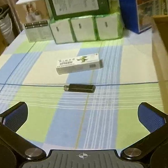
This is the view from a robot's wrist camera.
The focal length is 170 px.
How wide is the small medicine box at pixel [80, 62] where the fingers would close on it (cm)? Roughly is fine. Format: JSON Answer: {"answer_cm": 4}
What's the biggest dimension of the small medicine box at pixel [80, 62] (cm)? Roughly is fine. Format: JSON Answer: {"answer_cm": 13}
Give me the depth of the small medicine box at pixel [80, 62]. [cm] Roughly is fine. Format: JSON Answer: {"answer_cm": 47}
